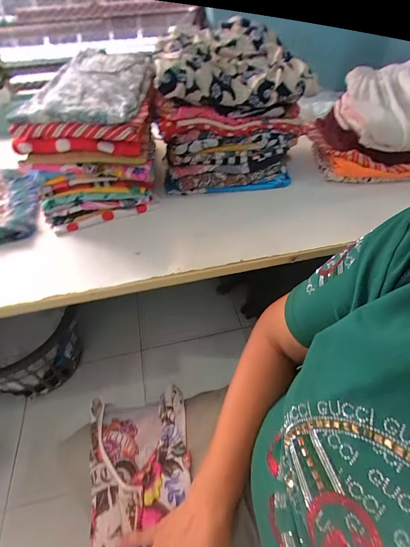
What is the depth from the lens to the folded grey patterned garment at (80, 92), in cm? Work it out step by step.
Opposite edges: (10, 113), (136, 115)
Physical span across the view ~ 20.3 cm
Apparent span = sqrt((136 - 10)**2 + (115 - 113)**2) = 126 px
Focal length ~ 300 px
Distance = focal length * physical span / apparent span = 300 * 20.3 / 126 = 48.3 cm
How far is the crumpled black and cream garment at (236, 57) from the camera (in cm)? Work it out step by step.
Opposite edges: (155, 83), (316, 76)
Physical span across the view ~ 28.9 cm
Apparent span = sqrt((316 - 155)**2 + (83 - 76)**2) = 161 px
Distance = focal length * physical span / apparent span = 300 * 28.9 / 161 = 53.9 cm
